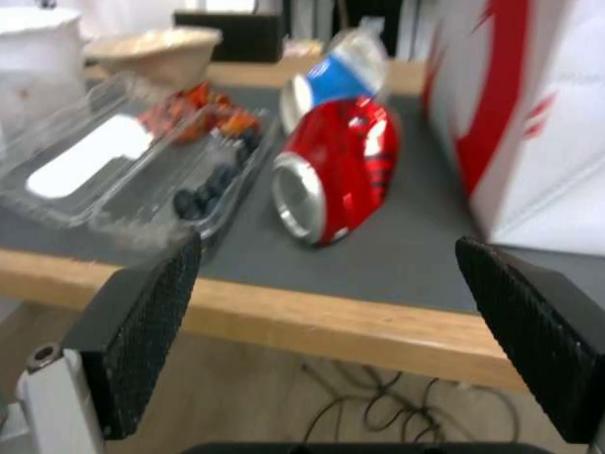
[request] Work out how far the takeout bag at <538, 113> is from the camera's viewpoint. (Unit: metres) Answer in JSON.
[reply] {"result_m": 0.204}
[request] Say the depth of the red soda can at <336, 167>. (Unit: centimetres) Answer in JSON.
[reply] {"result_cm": 24.2}
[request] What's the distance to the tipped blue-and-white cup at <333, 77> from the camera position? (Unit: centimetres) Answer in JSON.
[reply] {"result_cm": 38.0}
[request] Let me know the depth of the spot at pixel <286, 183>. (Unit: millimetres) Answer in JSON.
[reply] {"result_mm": 243}
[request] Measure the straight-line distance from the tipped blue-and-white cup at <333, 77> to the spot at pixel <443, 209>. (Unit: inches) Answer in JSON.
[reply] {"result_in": 7.1}
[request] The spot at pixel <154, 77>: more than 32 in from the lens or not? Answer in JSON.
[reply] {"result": false}
